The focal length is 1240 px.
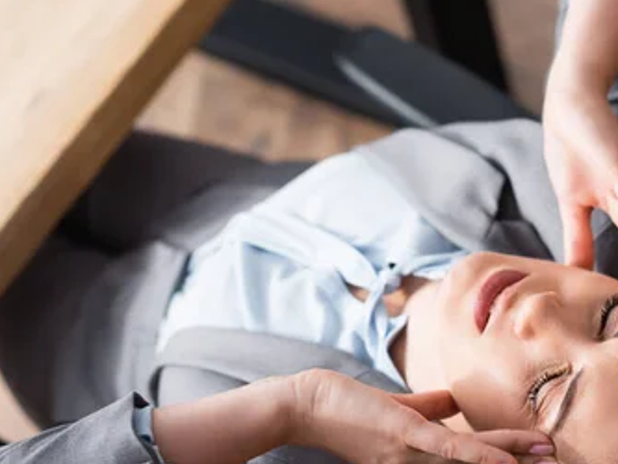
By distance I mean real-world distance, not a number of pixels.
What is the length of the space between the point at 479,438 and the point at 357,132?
1295 mm

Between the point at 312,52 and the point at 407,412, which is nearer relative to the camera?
the point at 407,412

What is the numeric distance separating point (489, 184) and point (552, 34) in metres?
1.14

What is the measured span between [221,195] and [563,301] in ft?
1.55

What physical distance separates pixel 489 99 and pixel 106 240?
46cm

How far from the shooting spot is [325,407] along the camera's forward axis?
927 mm

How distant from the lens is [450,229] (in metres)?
1.14

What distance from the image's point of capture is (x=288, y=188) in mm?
1266

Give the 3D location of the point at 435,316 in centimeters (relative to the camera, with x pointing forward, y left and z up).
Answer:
(106, -11, -7)

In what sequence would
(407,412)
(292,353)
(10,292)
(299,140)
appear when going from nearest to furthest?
(407,412) < (292,353) < (10,292) < (299,140)

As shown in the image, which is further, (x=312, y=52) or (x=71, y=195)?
(x=312, y=52)

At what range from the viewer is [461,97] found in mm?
1217

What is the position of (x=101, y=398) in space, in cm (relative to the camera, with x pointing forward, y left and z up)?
(125, 21, -17)

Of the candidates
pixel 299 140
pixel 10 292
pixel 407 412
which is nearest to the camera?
pixel 407 412

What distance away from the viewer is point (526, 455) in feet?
3.00

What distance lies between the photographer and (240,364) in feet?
3.55

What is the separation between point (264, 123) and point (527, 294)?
1211 millimetres

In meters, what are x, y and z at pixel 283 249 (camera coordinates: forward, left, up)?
(1.20, 0.03, -0.02)

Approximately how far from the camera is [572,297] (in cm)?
100

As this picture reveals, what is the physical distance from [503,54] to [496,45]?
0.23 metres

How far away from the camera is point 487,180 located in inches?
46.0

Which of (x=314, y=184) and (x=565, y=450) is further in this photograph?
(x=314, y=184)

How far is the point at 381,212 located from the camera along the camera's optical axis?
1.21 metres
